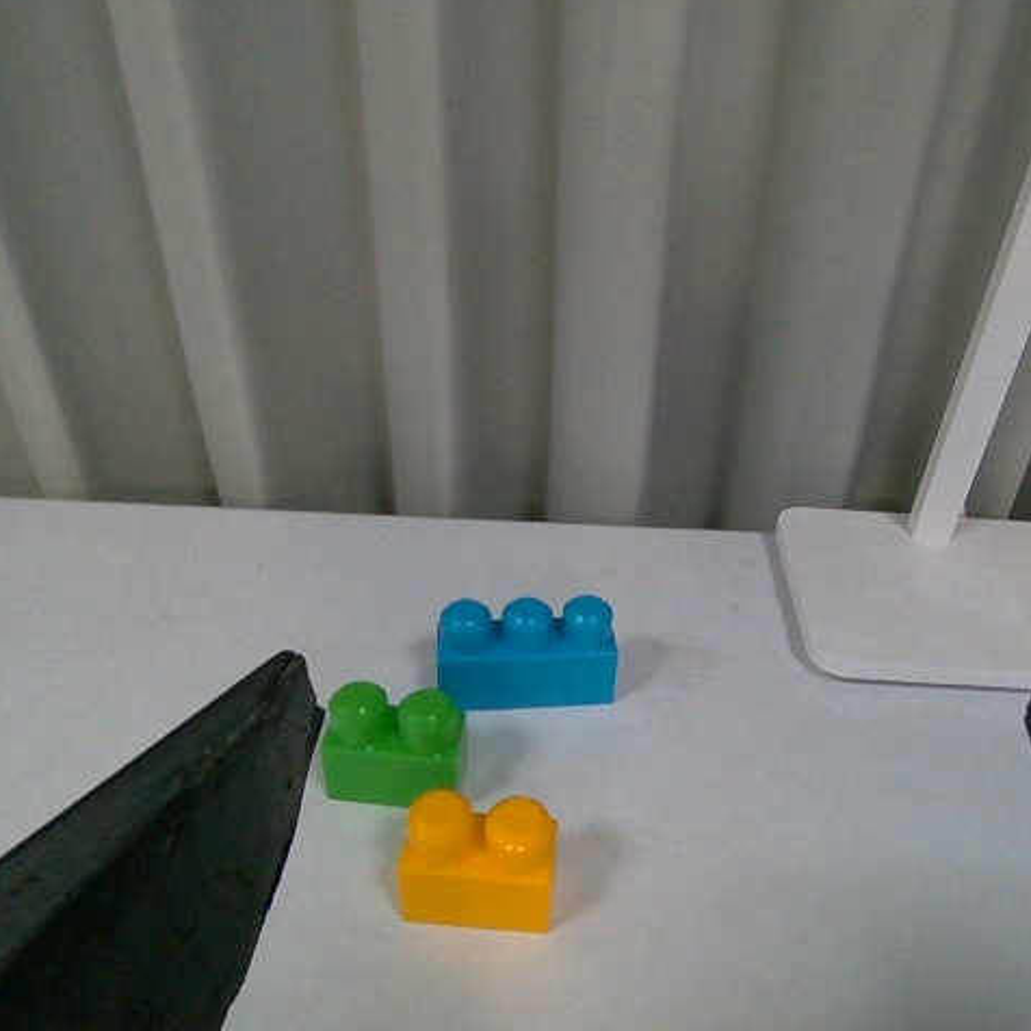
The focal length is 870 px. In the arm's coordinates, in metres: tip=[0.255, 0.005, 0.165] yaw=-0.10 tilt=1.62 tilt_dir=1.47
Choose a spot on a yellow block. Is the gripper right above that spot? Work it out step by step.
Yellow block: at (477, 865)
Where the gripper would land: below the picture
Error right in the picture ≈ -0.045 m
Error up in the picture ≈ 0.165 m
Picture right, in the arm's axes = (cos(yaw), sin(yaw)) = (cos(-0.10), sin(-0.10)) = (0.995, -0.100)
Picture up, in the arm's axes = (-sin(yaw), cos(yaw)) = (0.100, 0.995)
Move = error right × picture right + error up × picture up = -0.045 × (0.995, -0.100) + 0.165 × (0.100, 0.995) = (-0.028, 0.169) m
Goal = tip + move = (0.255, 0.005) + (-0.028, 0.169) = (0.227, 0.174) m
Length of the move = √((-0.028)² + 0.169²) = 0.171 m
Lined up (within 0.02 m)? 0.171 ≥ 0.02, so no
